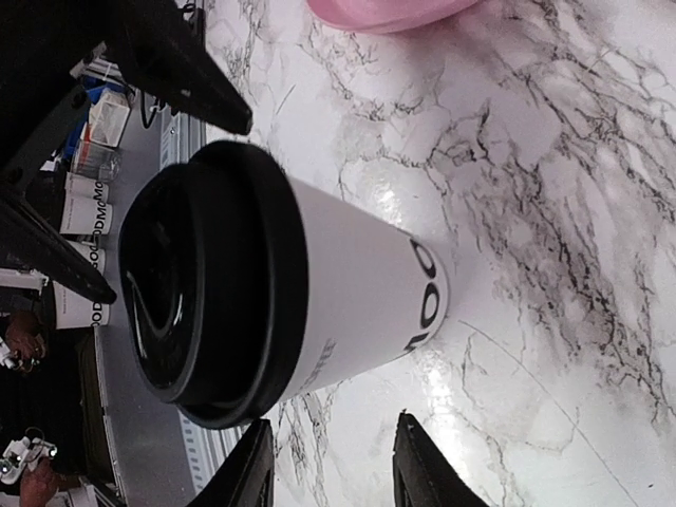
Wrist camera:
[request] In this image, which is closer: the white cup located at (360, 297) or the spot at (110, 239)?
[reply] the white cup located at (360, 297)
[request] In this image, which is closer: the spot at (549, 14) or the spot at (361, 44)?
[reply] the spot at (549, 14)
[request] In this image, which is closer: the spot at (21, 228) or the spot at (575, 324)?
[reply] the spot at (21, 228)
[request] In this image, which is closer: the spot at (106, 267) or the spot at (630, 201)?
[reply] the spot at (630, 201)
[request] I'm wondering how far the spot at (361, 44) is from the white cup located at (360, 297). (in inches)
[reply] 7.8 in
[request] Compute the norm of the vector from the spot at (575, 324) to the spot at (549, 14). (in inches)
[reply] 6.1 in
[request] Tell me how far it is between the spot at (630, 201) and the spot at (21, 228). (in inches)
[reply] 8.2 in
